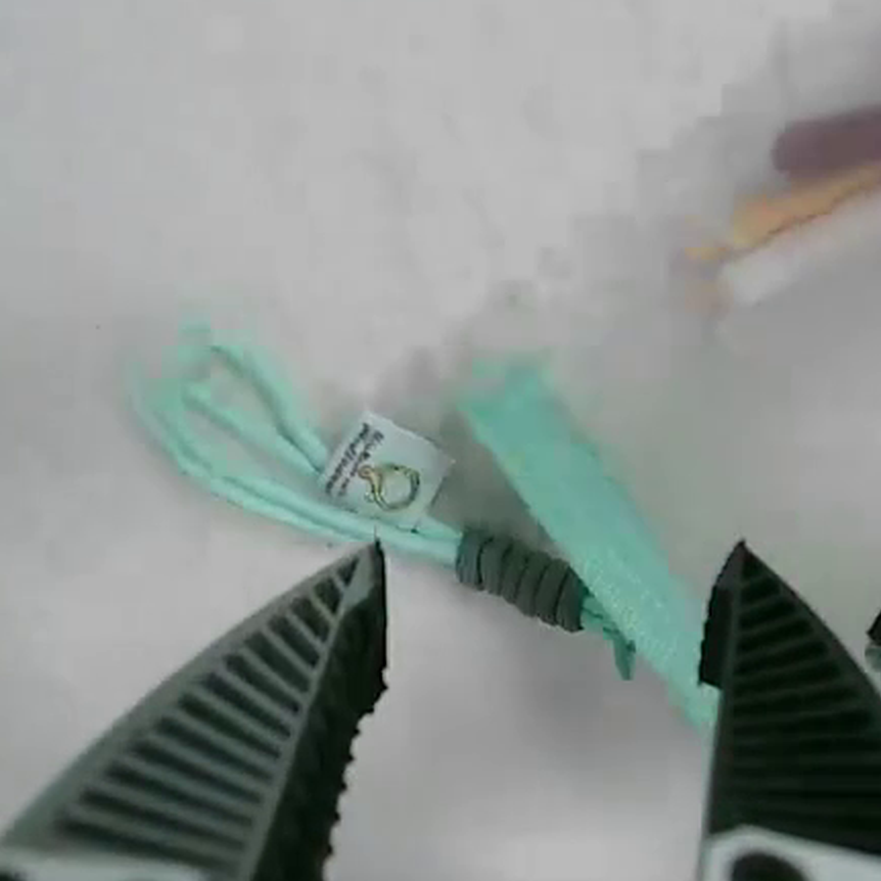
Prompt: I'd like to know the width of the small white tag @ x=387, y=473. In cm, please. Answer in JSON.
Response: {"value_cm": 3.0}

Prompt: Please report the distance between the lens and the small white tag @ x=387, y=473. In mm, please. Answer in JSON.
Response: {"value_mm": 252}

